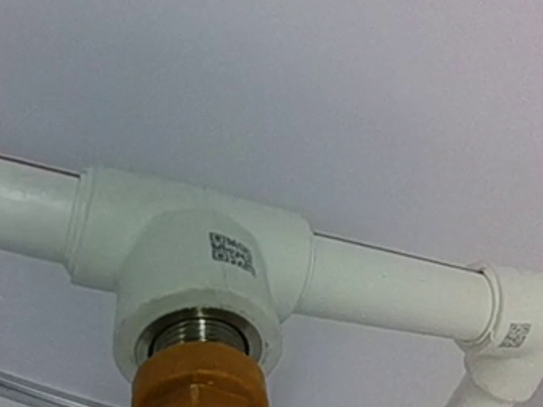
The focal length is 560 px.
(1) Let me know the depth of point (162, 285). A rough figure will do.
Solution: Roughly 5 in
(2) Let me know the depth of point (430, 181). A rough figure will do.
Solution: Roughly 19 in
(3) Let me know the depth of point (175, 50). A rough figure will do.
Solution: Roughly 17 in
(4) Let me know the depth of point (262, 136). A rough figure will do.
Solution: Roughly 18 in
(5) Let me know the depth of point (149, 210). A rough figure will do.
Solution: Roughly 6 in
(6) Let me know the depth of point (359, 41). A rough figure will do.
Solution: Roughly 17 in
